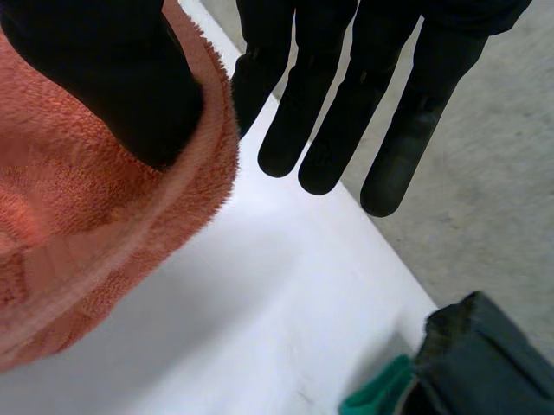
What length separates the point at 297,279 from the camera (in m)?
0.38

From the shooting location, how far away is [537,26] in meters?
0.46

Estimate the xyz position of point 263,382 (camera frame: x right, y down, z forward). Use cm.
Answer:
(-0.8, 14.5, 27.7)

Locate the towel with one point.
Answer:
(70, 225)

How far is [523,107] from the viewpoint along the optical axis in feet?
1.59

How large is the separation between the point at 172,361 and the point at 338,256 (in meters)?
0.29

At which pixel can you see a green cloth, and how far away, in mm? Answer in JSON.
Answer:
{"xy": [381, 394], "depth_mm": 319}

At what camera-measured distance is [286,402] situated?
0.28 meters

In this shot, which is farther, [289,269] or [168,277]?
[289,269]

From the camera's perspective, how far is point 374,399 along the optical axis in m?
0.32

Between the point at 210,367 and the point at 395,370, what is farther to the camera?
the point at 395,370

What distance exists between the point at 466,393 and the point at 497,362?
37 millimetres

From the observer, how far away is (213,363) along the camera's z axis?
0.26m

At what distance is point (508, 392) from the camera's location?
0.21 meters

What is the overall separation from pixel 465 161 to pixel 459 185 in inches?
1.57

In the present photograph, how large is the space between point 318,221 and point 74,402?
362mm

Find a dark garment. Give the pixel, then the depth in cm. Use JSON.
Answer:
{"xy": [485, 354], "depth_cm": 23.1}

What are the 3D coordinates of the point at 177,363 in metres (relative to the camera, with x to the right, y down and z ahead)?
(-0.068, 0.112, 0.239)

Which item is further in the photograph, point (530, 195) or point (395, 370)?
point (530, 195)

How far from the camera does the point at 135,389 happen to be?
211 millimetres
